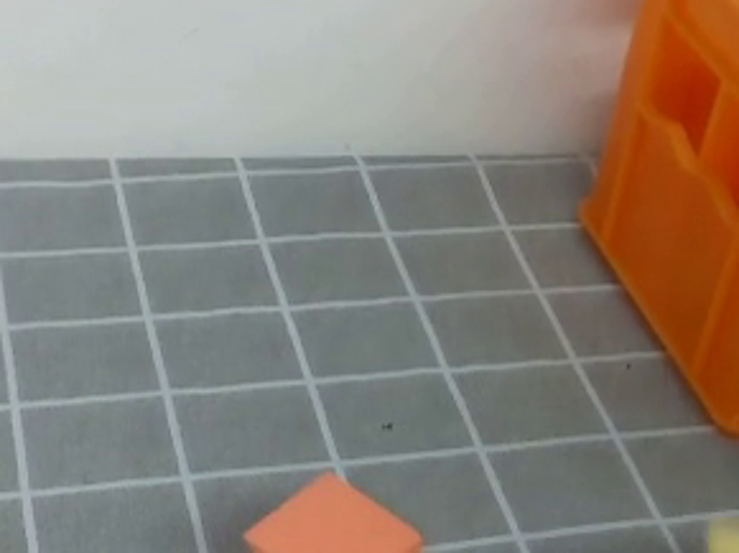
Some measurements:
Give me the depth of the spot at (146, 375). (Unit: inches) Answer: The camera sees the spot at (146, 375) at a depth of 21.4 in.
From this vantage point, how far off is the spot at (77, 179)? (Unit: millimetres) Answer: The z-distance from the camera to the spot at (77, 179) is 637 mm.
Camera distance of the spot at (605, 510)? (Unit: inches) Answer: In this image, the depth of the spot at (605, 510) is roughly 20.3 in.
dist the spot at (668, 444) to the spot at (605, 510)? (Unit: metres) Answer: The actual distance between the spot at (668, 444) and the spot at (605, 510) is close to 0.046 m.
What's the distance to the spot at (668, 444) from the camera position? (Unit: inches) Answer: The camera sees the spot at (668, 444) at a depth of 21.5 in.
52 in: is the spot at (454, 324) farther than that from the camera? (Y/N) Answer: N
